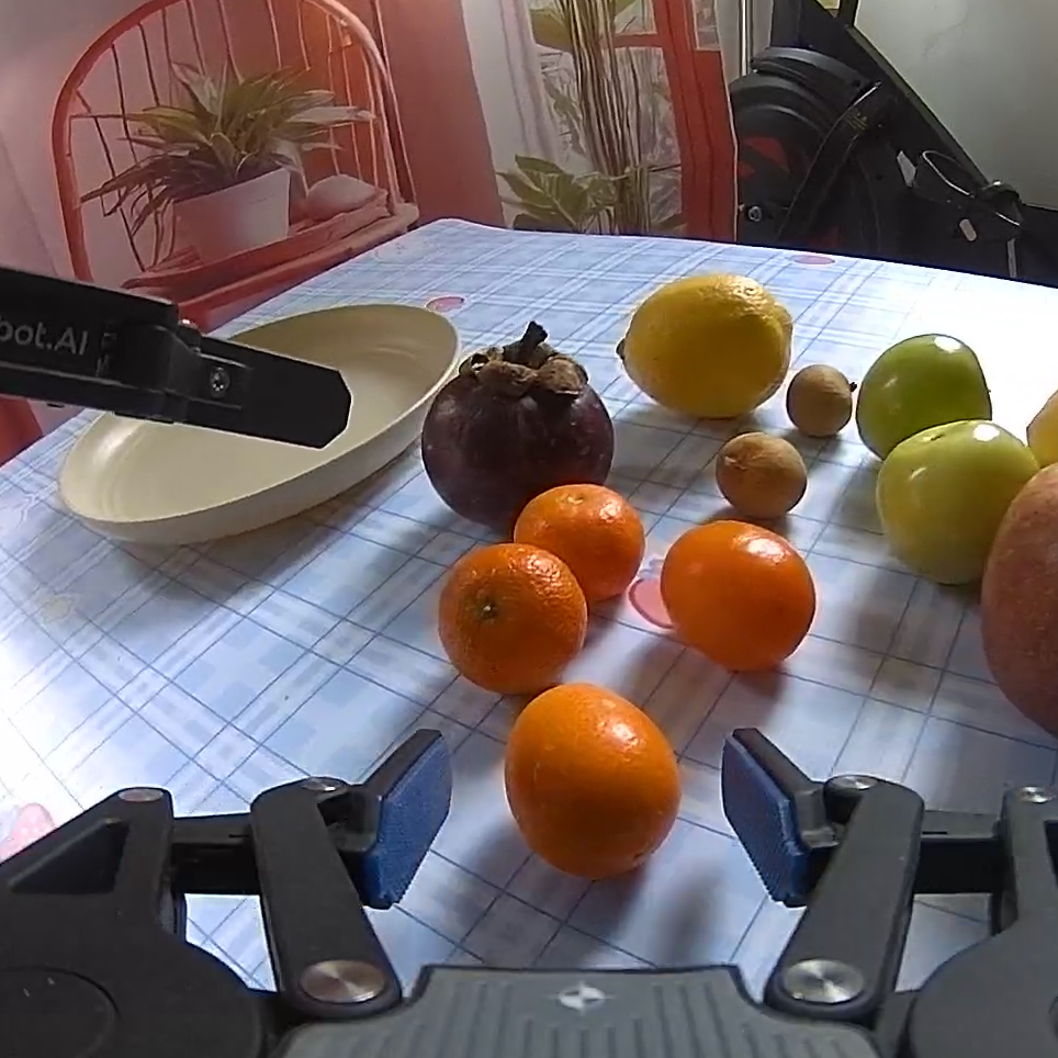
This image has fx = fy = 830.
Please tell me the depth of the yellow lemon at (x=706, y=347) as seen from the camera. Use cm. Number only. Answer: 26.1
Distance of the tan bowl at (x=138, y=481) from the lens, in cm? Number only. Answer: 30.9
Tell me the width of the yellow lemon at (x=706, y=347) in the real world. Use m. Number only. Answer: 0.058
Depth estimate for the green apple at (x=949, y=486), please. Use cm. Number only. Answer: 18.4
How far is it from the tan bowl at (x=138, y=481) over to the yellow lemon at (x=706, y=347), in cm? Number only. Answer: 23.2
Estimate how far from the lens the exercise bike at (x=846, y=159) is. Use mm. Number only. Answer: 971
